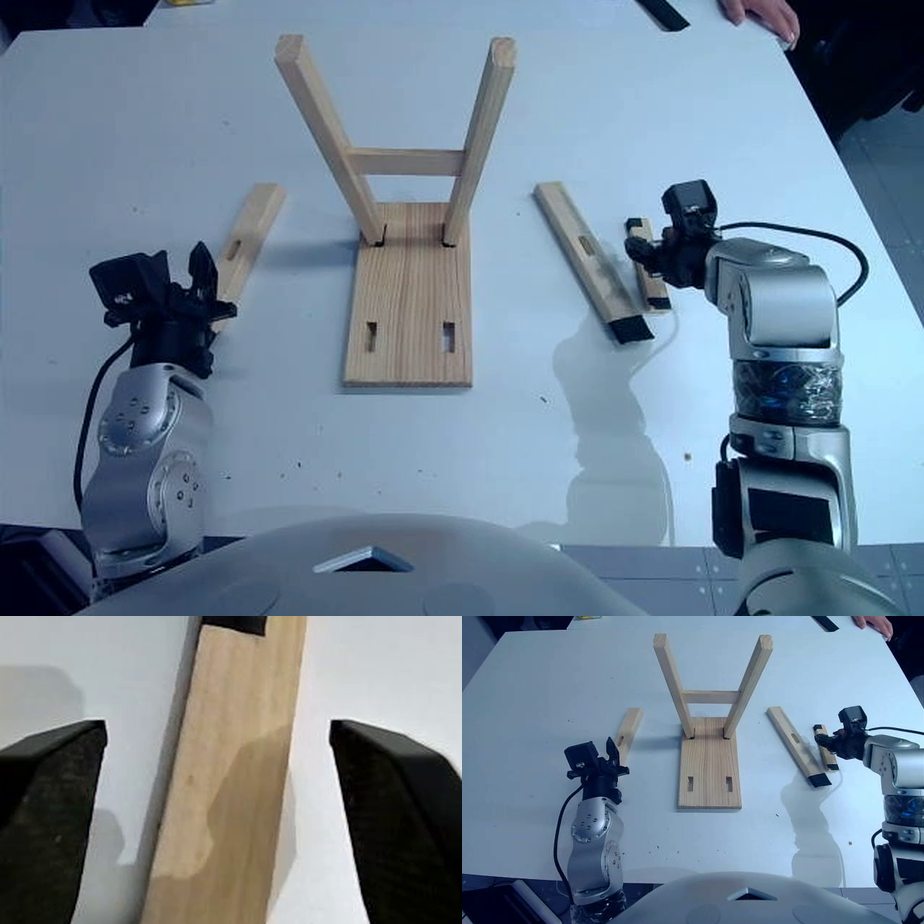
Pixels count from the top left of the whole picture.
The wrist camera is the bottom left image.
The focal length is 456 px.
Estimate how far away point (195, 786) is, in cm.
10.5
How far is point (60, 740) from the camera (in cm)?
8.2
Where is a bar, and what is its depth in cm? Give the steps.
Pixel: (221, 802)
Edges: (163, 805), (278, 829)
Size in pixels = √((278 - 163)² + (829 - 805)²) = 117 px
Physical size ≈ 2.7 cm
Distance from the camera = focal length · physical size / size in pixels = 456 · 2.7 / 117 = 10.5 cm
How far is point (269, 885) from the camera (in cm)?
10.2
